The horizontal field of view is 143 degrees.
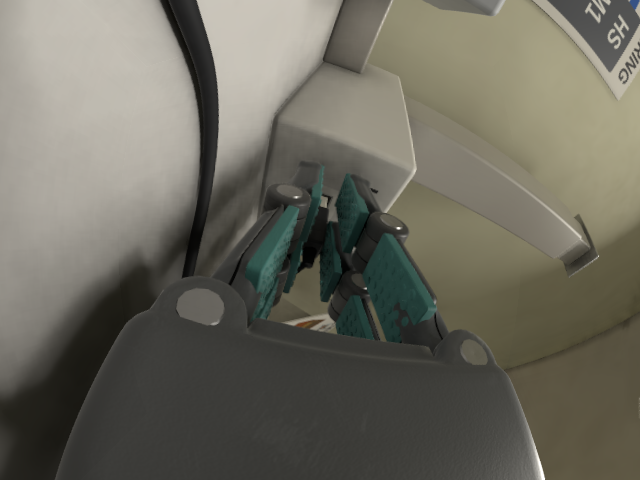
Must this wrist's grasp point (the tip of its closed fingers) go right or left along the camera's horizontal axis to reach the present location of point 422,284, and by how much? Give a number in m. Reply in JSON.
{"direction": "right", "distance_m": 0.027}

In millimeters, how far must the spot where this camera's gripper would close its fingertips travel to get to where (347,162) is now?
39

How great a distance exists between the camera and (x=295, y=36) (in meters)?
0.094

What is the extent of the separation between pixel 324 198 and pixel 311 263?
0.046m

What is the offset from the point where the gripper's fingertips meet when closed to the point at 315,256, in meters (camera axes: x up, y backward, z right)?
(-0.017, -0.014, -0.003)

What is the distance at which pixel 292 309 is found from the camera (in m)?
0.534

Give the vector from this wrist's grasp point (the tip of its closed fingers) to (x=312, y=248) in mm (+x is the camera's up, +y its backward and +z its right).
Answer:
(-13, -13, -5)

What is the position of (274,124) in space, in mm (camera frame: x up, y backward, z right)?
(62, -127, -24)

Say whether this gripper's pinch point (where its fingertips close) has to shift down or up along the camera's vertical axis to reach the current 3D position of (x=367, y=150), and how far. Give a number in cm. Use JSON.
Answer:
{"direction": "up", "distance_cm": 4.0}

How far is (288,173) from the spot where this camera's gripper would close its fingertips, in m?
0.045

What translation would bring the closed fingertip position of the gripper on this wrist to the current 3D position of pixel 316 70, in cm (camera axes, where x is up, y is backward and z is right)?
(13.3, -5.2, -0.3)

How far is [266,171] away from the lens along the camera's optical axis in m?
0.155

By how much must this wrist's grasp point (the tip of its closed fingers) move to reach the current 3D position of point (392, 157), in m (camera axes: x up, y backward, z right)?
(0.037, -0.002, 0.039)

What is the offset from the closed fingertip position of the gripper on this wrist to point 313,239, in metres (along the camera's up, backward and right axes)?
(-0.008, -0.010, -0.004)

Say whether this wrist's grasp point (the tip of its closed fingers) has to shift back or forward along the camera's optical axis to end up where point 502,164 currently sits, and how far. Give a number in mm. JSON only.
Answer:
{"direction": "forward", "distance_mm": 111}

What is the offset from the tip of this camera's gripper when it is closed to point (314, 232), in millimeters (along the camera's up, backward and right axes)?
(-4, -13, -4)

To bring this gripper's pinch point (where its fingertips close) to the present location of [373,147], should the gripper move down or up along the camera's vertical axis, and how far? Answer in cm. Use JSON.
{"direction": "up", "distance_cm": 4.2}

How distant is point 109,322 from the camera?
39 mm
